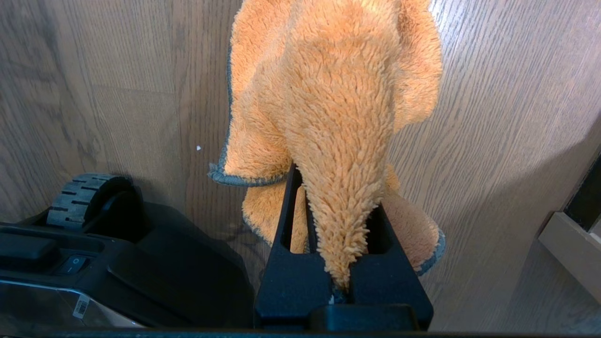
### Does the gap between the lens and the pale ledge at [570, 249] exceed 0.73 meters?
nope

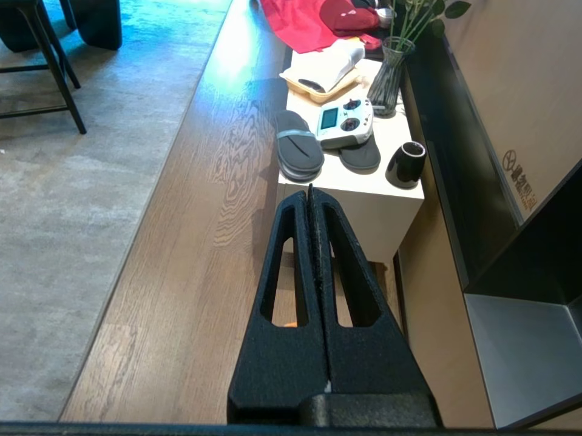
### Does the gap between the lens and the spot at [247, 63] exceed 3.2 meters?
nope

